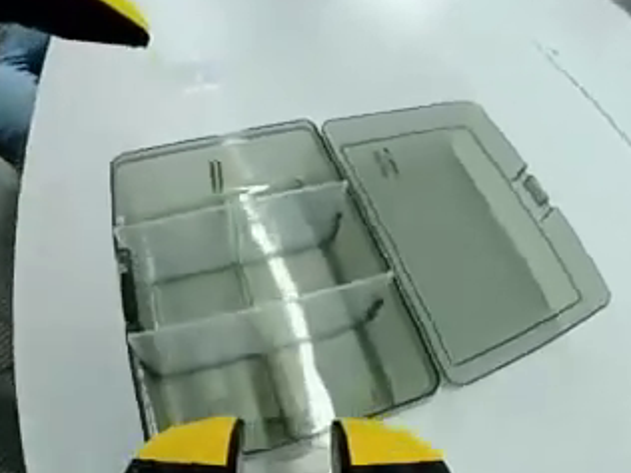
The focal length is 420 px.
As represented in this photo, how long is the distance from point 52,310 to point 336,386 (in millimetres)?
159

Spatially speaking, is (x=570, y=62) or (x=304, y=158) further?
(x=570, y=62)

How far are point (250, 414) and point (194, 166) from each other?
0.137 m

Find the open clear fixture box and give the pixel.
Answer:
(260, 276)

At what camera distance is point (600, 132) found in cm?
36.8

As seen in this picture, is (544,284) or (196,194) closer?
(544,284)

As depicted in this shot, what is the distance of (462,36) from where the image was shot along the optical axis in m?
0.434

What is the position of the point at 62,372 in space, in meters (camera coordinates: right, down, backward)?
(-0.128, 0.071, -0.180)

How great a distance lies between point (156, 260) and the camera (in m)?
0.201

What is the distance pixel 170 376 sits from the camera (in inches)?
7.45

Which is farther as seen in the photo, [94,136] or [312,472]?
[94,136]

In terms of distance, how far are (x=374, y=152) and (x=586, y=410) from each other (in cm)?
20.5

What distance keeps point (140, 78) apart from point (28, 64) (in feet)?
2.348

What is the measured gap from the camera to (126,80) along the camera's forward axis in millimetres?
318

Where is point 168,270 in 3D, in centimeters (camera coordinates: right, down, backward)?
(-7.7, 1.8, -21.4)

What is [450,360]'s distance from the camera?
17.0cm

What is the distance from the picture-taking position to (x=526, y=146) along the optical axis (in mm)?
327

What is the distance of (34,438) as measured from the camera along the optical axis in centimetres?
15.8
